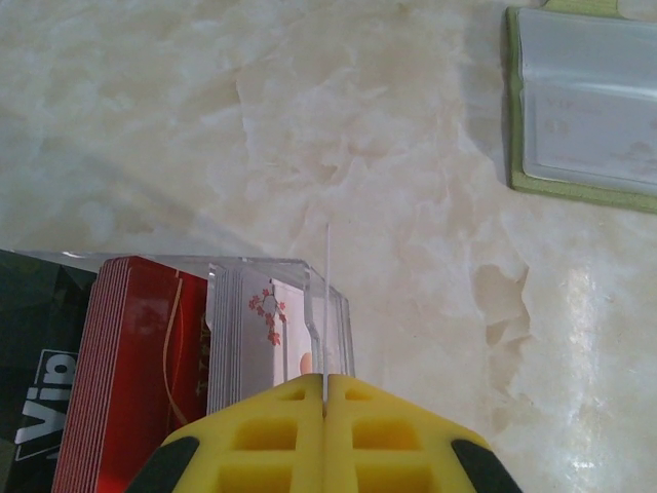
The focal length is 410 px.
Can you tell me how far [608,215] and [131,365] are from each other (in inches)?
9.20

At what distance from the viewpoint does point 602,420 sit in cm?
16.8

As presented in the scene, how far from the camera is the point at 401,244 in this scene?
203 millimetres

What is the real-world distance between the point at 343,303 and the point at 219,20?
219mm

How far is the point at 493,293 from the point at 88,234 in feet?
0.66

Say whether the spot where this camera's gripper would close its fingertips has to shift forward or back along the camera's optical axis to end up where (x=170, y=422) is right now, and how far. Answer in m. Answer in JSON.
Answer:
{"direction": "forward", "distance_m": 0.027}

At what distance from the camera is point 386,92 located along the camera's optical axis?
0.815 feet

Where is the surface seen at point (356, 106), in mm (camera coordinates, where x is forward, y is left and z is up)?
(243, -21, 86)

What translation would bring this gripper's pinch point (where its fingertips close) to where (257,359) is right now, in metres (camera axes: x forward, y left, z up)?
(0.036, 0.022, -0.001)

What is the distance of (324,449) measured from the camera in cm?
6.1

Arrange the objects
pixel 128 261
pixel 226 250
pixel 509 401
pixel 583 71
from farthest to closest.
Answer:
pixel 583 71, pixel 226 250, pixel 509 401, pixel 128 261

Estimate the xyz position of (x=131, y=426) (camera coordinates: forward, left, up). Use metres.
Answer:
(0.111, 0.053, -0.049)

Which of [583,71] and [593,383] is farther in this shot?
[583,71]

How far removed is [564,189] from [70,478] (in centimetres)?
24.2

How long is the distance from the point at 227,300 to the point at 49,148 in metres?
0.17

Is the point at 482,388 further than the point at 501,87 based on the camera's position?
No

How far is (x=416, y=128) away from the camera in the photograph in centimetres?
23.6

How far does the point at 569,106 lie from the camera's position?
0.23 meters

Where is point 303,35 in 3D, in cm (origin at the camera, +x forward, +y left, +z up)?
(27.1, 1.2, 14.5)

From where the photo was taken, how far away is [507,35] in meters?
0.27

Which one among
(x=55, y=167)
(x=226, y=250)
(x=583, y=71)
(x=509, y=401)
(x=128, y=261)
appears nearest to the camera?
(x=128, y=261)

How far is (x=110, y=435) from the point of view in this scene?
106 millimetres

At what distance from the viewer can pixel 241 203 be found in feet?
0.69

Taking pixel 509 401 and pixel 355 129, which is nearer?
pixel 509 401

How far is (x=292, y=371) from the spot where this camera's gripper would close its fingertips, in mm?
49

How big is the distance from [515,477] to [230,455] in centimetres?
14.7

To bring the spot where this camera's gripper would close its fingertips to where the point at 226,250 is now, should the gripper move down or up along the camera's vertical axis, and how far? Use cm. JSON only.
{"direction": "up", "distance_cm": 3.4}
